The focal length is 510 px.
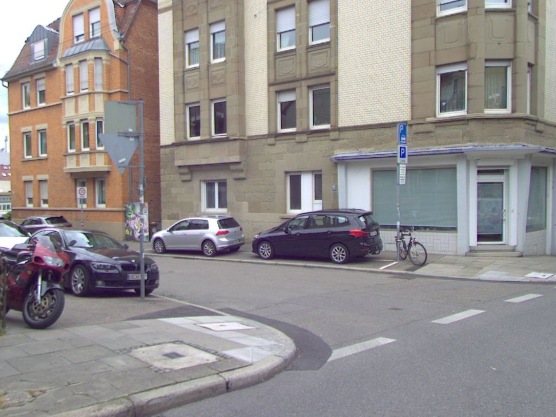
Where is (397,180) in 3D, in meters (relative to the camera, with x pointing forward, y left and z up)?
(18.94, -4.17, 0.97)

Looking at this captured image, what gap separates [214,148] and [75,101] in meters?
10.2

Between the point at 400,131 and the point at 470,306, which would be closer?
the point at 470,306

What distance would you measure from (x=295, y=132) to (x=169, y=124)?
7.12 metres

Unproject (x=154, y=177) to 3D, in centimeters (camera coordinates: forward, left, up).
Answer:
(2850, 711, 172)

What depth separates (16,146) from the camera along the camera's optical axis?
1258 inches

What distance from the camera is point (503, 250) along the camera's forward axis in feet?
57.2

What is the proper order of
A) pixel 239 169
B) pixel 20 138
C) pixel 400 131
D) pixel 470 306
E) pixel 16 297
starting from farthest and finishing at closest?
pixel 20 138
pixel 239 169
pixel 400 131
pixel 470 306
pixel 16 297

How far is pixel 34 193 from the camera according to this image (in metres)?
31.0

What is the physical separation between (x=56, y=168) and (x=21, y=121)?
5005 millimetres

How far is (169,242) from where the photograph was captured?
20148mm

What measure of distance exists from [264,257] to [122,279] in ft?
28.8

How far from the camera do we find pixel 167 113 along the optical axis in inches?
967

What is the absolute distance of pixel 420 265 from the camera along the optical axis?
15.5m

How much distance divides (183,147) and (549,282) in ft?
51.0

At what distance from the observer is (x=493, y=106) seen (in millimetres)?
17507

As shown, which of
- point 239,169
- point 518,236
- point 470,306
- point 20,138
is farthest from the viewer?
point 20,138

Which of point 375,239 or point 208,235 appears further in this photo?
point 208,235

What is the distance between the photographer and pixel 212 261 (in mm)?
17359

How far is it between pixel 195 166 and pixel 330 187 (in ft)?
22.3

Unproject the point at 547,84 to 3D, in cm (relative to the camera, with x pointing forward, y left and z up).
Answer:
(1872, -901, 404)

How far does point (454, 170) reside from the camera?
17914 mm

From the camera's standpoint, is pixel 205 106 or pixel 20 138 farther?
pixel 20 138
